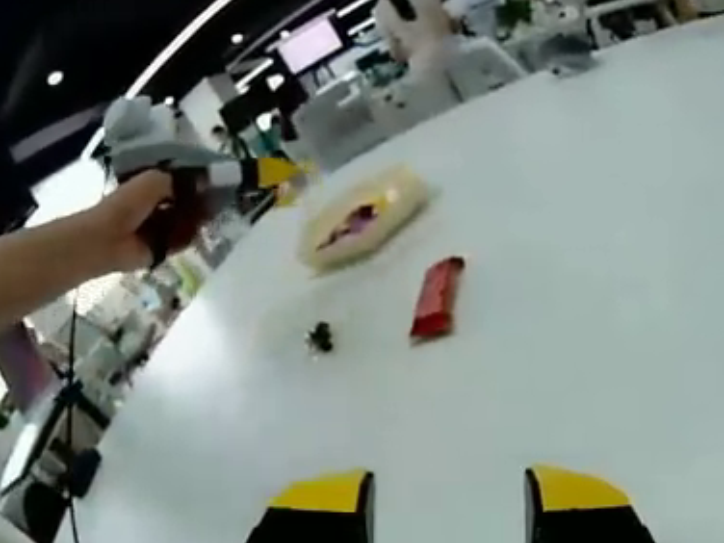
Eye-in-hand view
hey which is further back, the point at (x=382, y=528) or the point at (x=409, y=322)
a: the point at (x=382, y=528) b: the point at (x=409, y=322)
b

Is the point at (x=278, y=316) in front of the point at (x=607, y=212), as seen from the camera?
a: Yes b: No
b

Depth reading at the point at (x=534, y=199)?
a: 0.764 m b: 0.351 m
b

